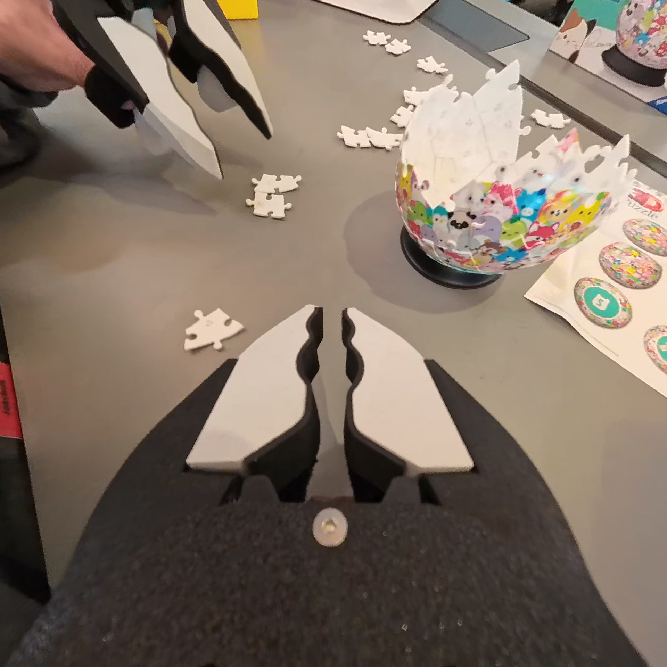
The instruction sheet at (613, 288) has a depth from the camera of 22.6 cm.
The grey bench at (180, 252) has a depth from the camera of 22.8 cm.
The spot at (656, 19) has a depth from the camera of 30.8 cm.
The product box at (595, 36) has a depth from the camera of 35.1 cm.
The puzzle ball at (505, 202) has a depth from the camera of 13.5 cm.
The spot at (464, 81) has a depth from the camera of 35.3 cm.
